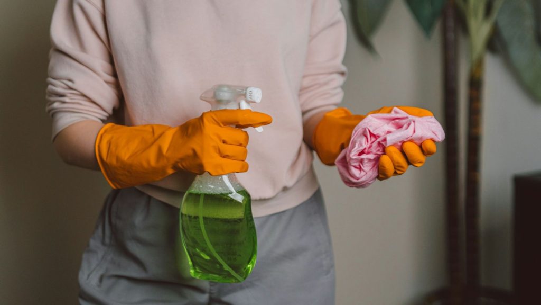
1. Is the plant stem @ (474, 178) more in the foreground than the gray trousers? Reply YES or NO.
NO
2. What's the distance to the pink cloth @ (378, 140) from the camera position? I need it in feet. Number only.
3.8
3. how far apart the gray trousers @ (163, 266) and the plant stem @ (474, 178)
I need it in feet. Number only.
3.8
